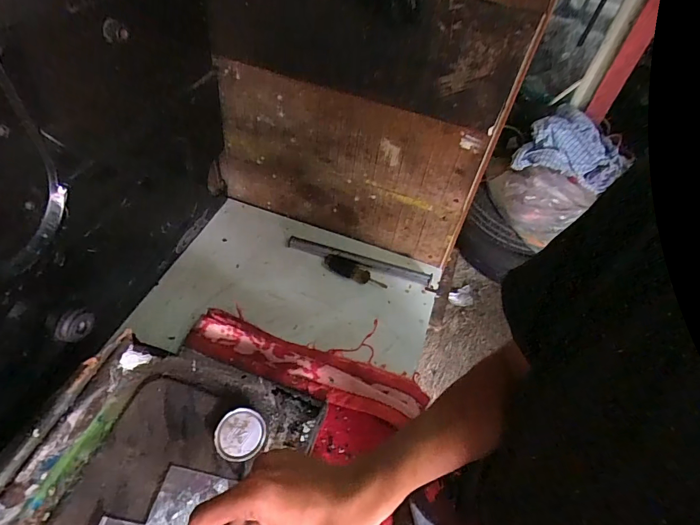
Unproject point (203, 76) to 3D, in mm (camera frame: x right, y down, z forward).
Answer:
(-264, -335, 729)

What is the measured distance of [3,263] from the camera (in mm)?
506

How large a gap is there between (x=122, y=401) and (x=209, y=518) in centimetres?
43.6

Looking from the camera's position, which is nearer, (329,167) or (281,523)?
(281,523)

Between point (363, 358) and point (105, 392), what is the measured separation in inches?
17.08

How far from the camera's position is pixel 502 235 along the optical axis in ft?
5.145

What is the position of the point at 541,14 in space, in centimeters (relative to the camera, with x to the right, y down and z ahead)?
(25.6, -33.2, 54.2)

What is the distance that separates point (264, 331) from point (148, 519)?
0.352 meters

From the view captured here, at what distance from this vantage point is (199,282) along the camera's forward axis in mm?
837

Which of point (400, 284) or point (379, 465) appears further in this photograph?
point (400, 284)

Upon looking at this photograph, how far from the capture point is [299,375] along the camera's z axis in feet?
2.365

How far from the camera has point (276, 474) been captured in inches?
11.10

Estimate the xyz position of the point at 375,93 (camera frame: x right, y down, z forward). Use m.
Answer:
(0.044, -0.287, 0.689)

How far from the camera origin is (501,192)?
56.21 inches

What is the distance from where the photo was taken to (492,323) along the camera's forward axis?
5.336 feet

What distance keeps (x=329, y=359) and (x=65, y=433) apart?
1.364 feet

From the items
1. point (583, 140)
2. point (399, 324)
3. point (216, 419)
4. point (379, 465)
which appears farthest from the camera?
point (583, 140)

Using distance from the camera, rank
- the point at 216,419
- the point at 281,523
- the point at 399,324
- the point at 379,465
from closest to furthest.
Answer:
the point at 281,523, the point at 379,465, the point at 216,419, the point at 399,324

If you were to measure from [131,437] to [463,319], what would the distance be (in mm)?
1311

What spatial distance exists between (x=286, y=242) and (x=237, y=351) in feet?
1.009

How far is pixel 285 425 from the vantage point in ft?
2.035

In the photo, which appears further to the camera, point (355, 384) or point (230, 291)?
point (230, 291)

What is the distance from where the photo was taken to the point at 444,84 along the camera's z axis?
643 mm
